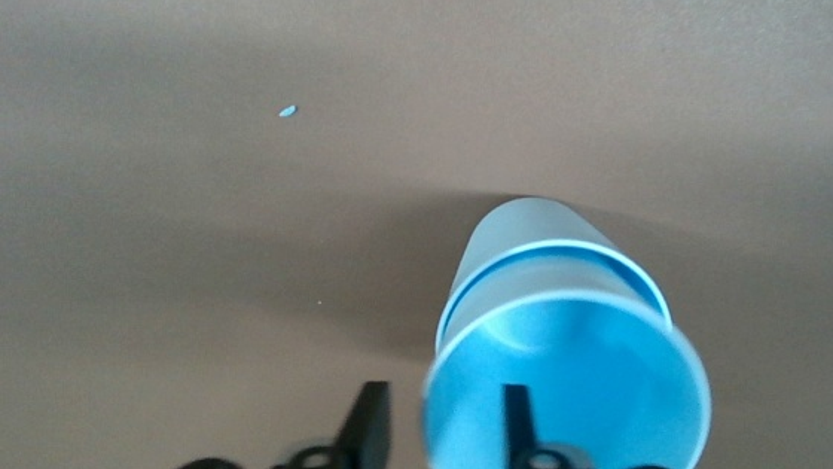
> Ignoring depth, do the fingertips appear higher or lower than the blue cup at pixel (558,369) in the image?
lower
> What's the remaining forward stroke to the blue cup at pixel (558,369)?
2.6 in
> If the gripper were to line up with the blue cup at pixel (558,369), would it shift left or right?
right
